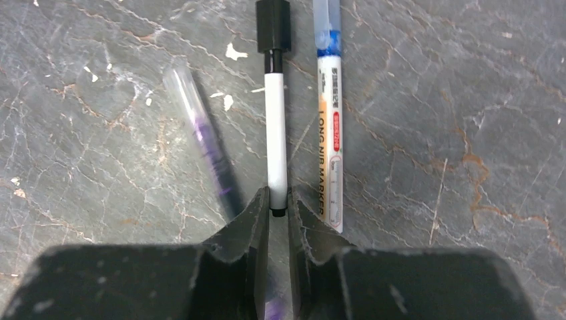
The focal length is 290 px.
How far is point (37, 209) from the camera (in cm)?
16.1
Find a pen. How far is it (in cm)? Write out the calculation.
Location: (331, 137)
Opposite edges: (319, 116), (341, 115)
Size in the image = √((341 - 319)² + (116 - 115)²) = 22 px
Actual size ≈ 1.1 cm
Distance = focal length · actual size / size in the image = 290 · 1.1 / 22 = 14.5 cm
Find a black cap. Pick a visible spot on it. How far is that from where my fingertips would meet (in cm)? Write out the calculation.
Where the fingertips would meet: at (278, 193), depth ≈ 15.0 cm
Black cap: at (271, 20), depth ≈ 13.3 cm
Forward = object depth - fingertip depth = 13.3 - 15.0 = -1.7 cm
Right of the fingertips ≈ -0.3 cm
Down from the fingertips ≈ -8.2 cm
Straight-line distance = √(forward² + right² + down²) = √((-1.7)² + (-0.3)² + (-8.2)²) = 8.4 cm
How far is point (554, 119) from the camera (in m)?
0.143
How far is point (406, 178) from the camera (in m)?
0.150
